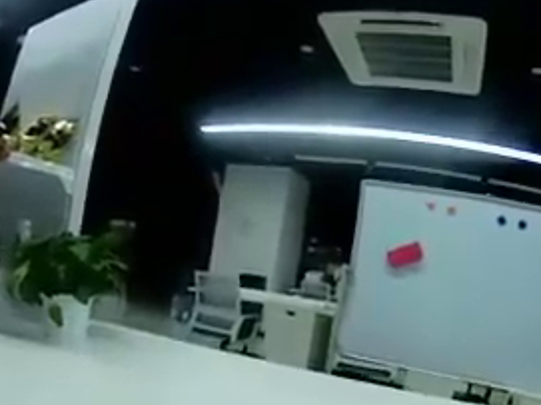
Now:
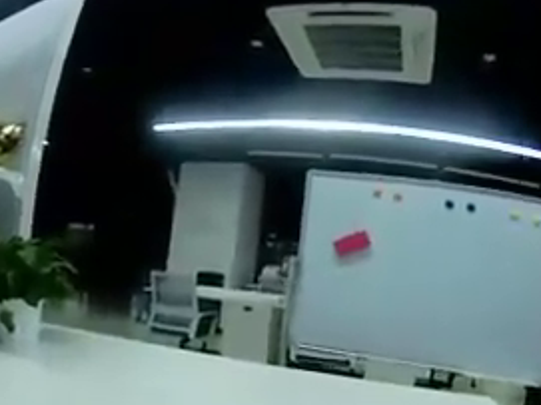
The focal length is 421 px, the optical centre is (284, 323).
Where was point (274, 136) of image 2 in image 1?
[321, 142]
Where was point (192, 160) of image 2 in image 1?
[238, 163]
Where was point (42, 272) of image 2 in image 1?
[94, 269]
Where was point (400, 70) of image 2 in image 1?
[449, 81]
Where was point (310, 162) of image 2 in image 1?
[357, 170]
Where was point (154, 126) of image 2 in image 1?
[202, 127]
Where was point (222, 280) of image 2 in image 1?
[264, 283]
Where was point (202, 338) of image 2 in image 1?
[244, 340]
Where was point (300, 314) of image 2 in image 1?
[349, 323]
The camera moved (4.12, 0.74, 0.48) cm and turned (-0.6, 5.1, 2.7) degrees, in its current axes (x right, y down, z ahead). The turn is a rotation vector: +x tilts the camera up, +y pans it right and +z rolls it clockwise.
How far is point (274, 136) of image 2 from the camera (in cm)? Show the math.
Same point in image 1: (321, 142)
Lens distortion: too large to triangulate
Estimated depth ~ 493.8 cm
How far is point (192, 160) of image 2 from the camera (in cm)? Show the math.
Same point in image 1: (238, 163)
Lens distortion: too large to triangulate
Estimated depth ~ 577.2 cm
